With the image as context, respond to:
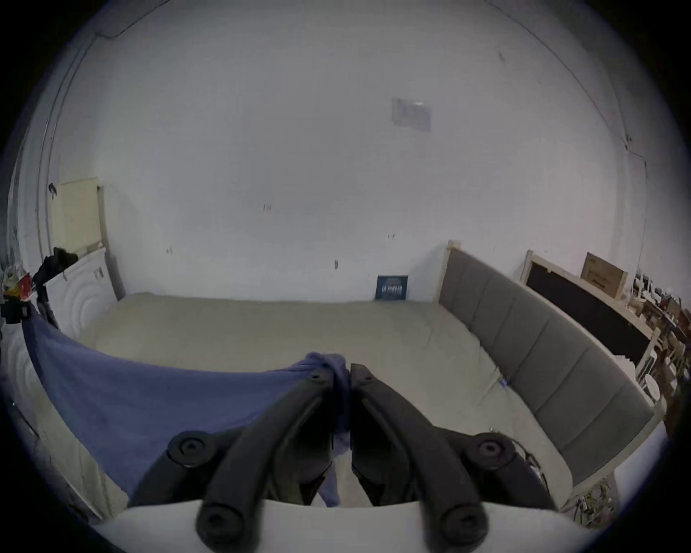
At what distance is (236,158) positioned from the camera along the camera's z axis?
771 millimetres

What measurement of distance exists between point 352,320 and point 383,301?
252mm

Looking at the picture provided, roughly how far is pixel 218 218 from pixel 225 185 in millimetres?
166

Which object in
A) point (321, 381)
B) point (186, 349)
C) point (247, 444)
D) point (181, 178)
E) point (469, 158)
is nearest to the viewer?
point (247, 444)

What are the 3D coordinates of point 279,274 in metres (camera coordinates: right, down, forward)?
(-0.341, -0.015, 1.013)

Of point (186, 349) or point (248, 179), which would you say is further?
point (248, 179)

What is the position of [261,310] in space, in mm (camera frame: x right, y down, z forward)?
(-407, 163, 925)

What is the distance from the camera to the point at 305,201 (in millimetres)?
893

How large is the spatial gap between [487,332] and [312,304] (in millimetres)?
812

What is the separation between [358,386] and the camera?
0.276 ft

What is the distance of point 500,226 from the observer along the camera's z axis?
1024 millimetres

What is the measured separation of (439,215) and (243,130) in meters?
1.068

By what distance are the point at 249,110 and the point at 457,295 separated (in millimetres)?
1338

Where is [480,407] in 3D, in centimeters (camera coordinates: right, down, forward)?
(39.6, 38.2, 43.5)

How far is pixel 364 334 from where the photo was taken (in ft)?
2.614

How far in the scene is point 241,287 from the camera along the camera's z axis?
1.016 meters

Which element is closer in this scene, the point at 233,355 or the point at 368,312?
the point at 233,355

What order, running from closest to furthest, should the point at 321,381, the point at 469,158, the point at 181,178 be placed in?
the point at 321,381
the point at 181,178
the point at 469,158

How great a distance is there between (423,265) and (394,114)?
799 millimetres

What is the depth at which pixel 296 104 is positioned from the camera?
2.304 feet

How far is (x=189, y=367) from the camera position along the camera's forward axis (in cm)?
52.0

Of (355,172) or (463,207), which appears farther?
(463,207)

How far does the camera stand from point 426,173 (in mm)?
885
